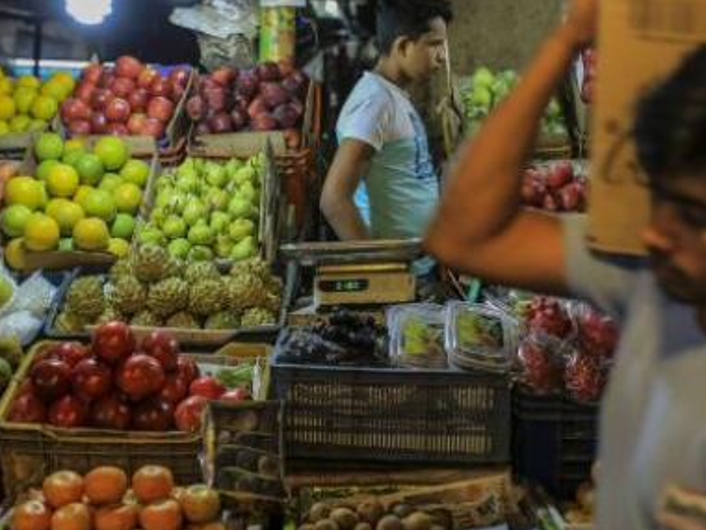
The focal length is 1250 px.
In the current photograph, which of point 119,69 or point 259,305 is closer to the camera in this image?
point 259,305

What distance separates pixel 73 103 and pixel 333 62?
12.4ft

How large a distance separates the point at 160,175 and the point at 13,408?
2765mm

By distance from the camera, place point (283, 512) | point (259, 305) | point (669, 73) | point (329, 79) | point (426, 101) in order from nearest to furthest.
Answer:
point (669, 73) → point (283, 512) → point (259, 305) → point (426, 101) → point (329, 79)

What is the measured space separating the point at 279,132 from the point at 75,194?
1.31 m

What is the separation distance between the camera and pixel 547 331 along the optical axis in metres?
4.46

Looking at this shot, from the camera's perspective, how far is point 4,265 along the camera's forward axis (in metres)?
6.35

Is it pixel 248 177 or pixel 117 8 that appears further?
pixel 117 8

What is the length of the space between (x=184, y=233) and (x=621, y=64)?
4856 millimetres

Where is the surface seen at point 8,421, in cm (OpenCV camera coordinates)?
(-122, 55, 451)

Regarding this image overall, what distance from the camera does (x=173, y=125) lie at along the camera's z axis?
24.7 ft

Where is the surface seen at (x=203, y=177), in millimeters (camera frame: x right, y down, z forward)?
(-840, -491, 7048)

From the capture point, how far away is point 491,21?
891 cm

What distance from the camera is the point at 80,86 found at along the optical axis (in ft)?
25.7

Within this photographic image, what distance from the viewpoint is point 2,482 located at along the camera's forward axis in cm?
455

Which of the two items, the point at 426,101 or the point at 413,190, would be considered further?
the point at 426,101

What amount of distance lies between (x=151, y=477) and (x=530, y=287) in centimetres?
229

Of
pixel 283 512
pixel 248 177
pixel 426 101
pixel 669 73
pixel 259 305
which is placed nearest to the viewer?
pixel 669 73

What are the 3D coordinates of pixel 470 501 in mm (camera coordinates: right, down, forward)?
(399, 796, 4250)

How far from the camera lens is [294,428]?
4374mm

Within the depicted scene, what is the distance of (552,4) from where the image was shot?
8.91m

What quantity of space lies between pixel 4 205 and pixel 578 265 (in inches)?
202

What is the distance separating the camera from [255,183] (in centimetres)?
696
